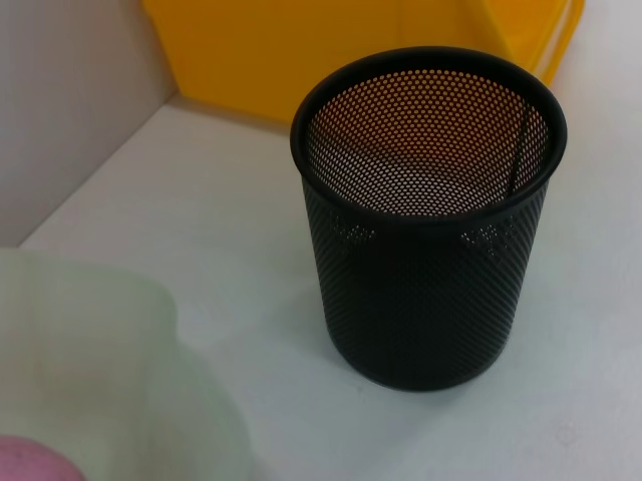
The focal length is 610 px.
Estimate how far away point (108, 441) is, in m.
0.24
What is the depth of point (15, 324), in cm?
24.2
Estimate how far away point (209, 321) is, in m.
0.28
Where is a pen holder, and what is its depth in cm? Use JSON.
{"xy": [426, 230], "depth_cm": 16.7}
